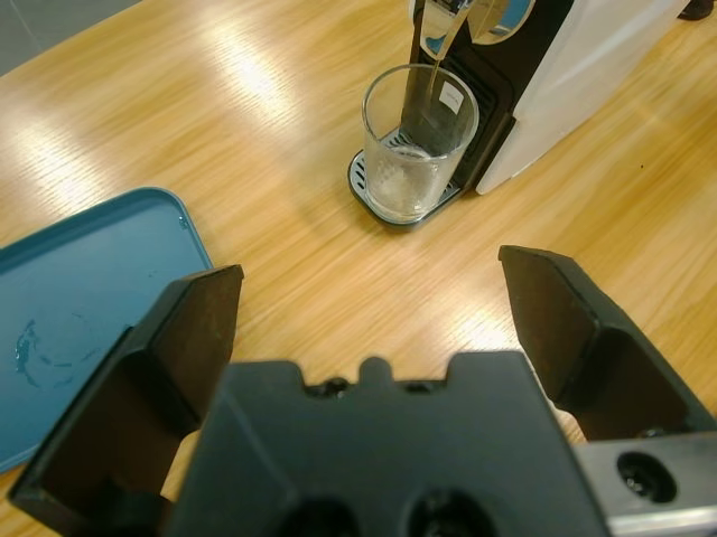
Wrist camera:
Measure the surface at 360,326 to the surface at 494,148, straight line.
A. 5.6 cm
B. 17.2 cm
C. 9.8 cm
B.
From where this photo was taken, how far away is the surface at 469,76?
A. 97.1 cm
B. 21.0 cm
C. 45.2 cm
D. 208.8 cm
B.
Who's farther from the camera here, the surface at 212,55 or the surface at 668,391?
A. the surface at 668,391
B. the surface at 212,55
B.
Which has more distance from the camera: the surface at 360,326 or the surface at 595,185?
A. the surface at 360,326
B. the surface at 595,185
B.
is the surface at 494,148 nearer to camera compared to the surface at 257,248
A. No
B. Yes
B.
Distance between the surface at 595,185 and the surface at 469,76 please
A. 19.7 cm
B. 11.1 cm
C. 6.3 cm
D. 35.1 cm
A.
